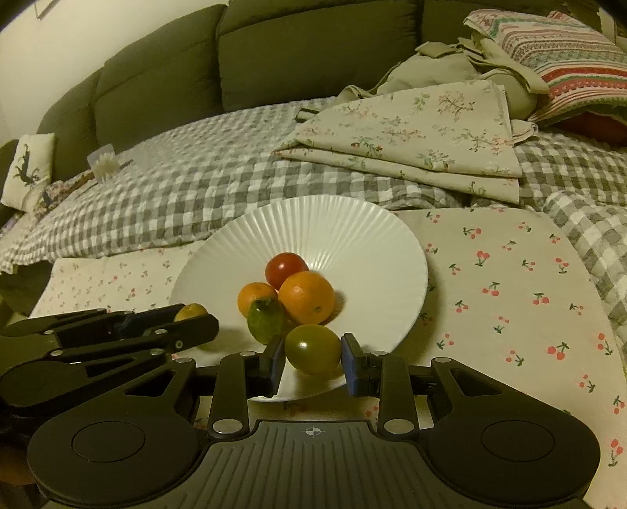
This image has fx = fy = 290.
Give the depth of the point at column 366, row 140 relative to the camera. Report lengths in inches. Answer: ~12.3 inches.
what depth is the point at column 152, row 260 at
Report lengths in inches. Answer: ~13.9 inches.
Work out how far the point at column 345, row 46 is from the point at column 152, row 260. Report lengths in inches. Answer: ~25.7 inches.
